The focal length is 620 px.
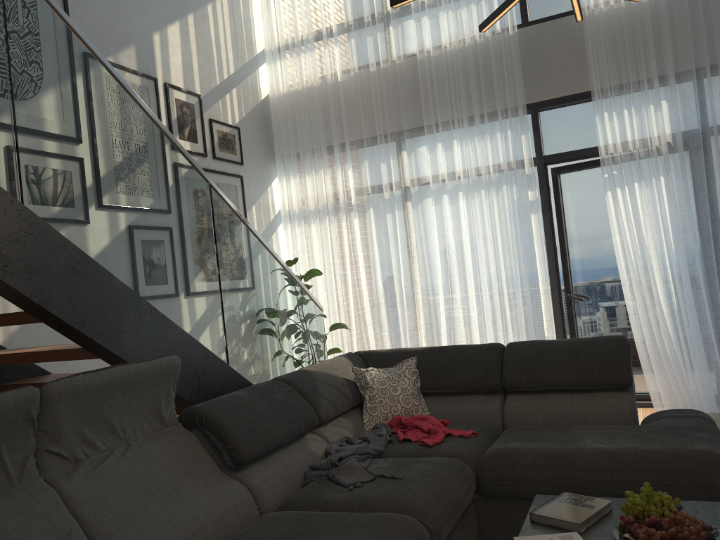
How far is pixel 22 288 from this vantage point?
2043mm

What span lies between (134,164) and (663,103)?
3.83m

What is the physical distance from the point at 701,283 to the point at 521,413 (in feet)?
6.66

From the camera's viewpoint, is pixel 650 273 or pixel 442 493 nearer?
pixel 442 493

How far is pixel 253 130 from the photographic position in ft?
18.5

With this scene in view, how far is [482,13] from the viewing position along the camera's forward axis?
5.11 metres

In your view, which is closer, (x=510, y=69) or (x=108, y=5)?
(x=108, y=5)

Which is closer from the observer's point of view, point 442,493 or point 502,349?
point 442,493

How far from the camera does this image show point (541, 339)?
4972 mm

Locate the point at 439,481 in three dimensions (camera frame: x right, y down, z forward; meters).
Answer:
(0.30, 0.81, 2.38)

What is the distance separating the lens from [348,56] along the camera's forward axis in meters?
5.47

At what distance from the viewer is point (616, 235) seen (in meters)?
4.64

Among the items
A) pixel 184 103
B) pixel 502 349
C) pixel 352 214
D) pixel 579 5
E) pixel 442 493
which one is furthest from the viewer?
pixel 352 214

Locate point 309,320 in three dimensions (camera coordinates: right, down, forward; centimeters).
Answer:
(-31, 31, 385)

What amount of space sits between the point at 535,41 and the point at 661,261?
1997 millimetres

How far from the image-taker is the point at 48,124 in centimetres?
226

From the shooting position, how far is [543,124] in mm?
5118

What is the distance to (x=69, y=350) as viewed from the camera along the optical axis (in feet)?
8.59

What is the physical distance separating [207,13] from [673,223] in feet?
13.2

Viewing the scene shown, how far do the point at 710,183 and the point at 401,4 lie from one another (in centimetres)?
332

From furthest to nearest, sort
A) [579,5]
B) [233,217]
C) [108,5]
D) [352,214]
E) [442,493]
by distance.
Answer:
[352,214] → [108,5] → [233,217] → [442,493] → [579,5]

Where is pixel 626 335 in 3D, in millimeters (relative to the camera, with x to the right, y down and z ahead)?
(2140, 523, 5014)

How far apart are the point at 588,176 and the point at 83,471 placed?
440 cm
